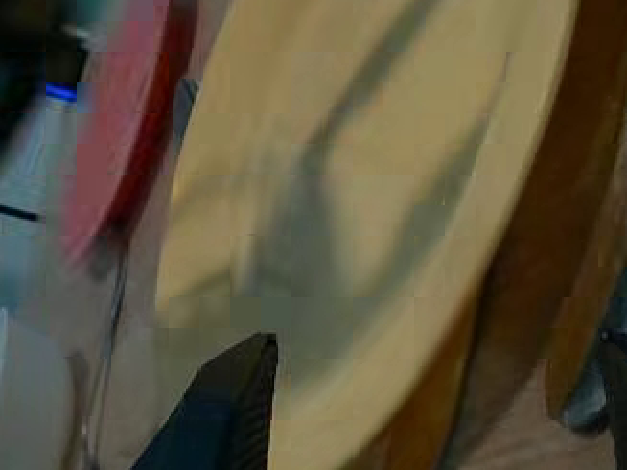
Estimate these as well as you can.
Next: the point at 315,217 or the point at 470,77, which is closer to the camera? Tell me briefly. It's the point at 470,77.
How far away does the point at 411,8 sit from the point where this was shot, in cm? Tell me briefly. Around 21.1 cm.
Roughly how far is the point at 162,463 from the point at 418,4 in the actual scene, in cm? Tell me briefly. 16.1 cm or so.
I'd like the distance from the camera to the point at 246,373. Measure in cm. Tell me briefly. 9.5 cm or so.
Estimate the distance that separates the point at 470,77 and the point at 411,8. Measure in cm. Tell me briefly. Roughly 4.3 cm.
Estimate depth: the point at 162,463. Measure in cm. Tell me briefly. Approximately 7.8 cm.
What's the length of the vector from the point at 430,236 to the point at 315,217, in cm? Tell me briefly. Looks like 6.3 cm.
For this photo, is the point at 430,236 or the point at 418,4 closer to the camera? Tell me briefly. The point at 430,236.
